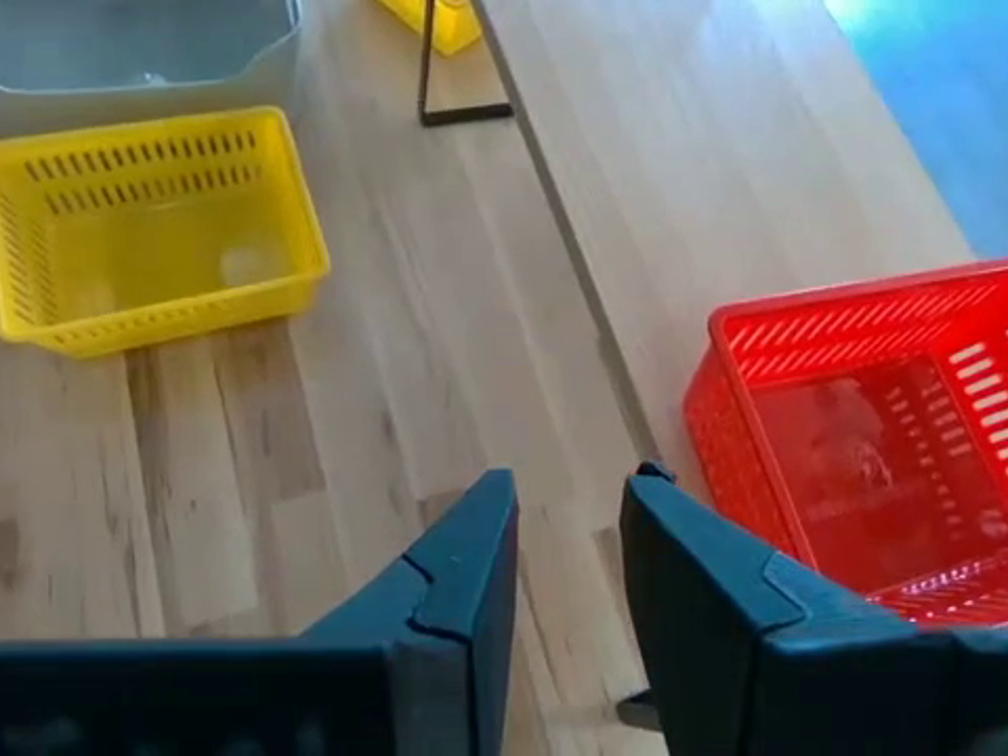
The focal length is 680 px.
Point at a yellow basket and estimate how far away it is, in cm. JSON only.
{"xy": [152, 234], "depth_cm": 40.3}
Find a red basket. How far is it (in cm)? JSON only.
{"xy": [927, 431], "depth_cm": 28.5}
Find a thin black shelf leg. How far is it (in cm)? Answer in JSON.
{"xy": [492, 112], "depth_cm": 49.4}
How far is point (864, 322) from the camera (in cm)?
24.8
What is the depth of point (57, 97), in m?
0.362
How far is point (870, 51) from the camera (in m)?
1.942
